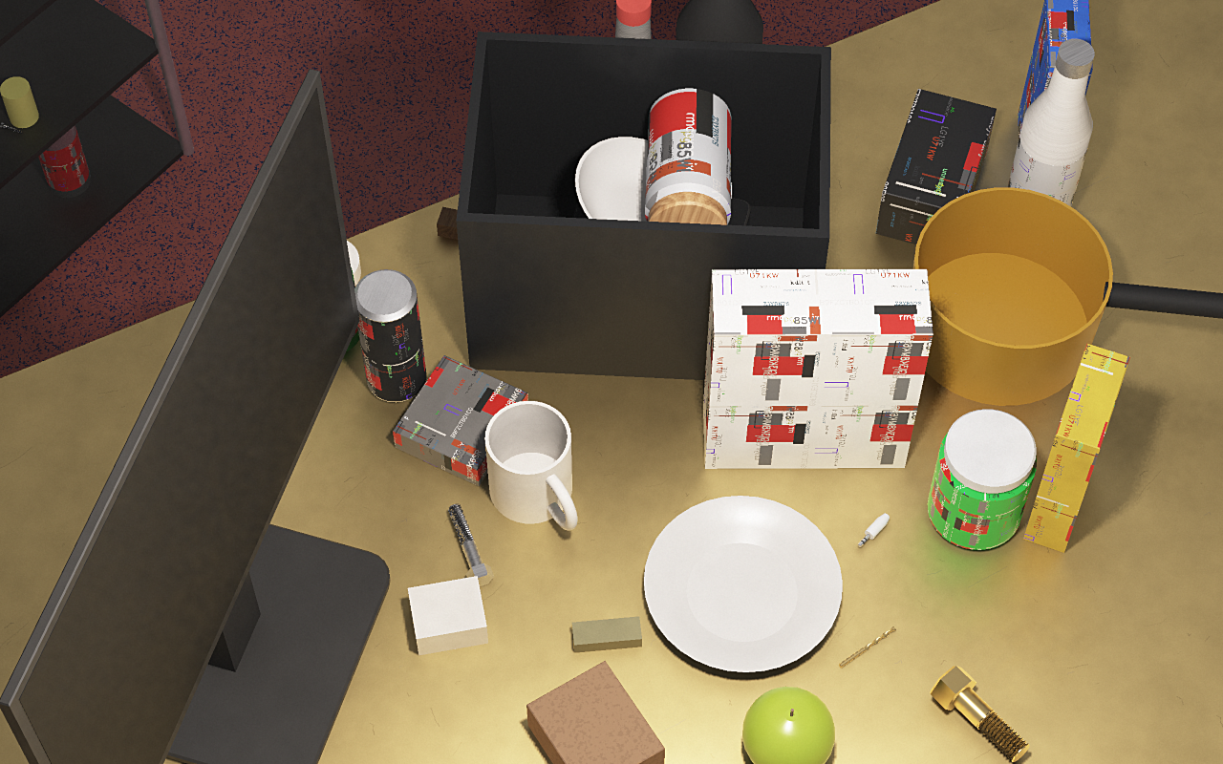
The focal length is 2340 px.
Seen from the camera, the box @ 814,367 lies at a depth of 1.9 m.
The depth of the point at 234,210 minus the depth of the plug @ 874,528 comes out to 1.3 m.
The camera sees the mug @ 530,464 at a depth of 2.0 m.
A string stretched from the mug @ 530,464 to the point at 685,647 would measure 0.2 m.
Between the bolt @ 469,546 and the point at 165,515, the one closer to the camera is the point at 165,515.
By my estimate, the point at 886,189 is 2.1 m from the camera.
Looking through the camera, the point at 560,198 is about 2.2 m away.
